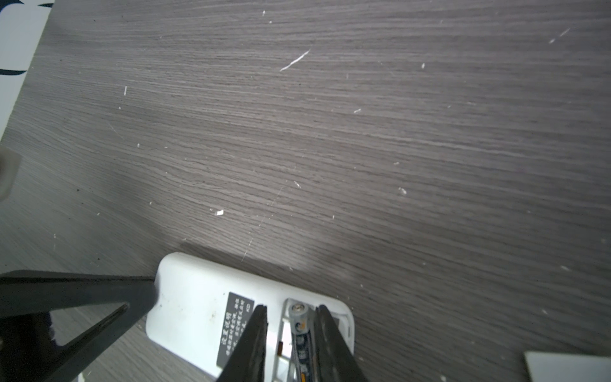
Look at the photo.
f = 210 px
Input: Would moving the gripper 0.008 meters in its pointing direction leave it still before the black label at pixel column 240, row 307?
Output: Yes
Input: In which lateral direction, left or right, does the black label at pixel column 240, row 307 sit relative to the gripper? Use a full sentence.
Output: In the photo, the black label at pixel column 240, row 307 is found to the left of the gripper.
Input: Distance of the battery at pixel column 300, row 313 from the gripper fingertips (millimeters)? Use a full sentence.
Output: The battery at pixel column 300, row 313 sits 13 millimeters from the gripper's fingertips.
